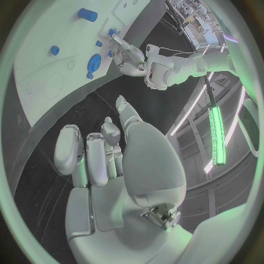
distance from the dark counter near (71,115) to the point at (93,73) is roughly 19.4 inches
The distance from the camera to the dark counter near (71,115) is 22.1 inches.
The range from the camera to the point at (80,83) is 8.7 inches.
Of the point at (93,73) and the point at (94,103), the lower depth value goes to the point at (93,73).
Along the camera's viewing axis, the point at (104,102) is 33.3 inches out.
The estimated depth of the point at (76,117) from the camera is 23.6 inches.
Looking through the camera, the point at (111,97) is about 36.0 inches away.
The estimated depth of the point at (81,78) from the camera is 8.1 inches.
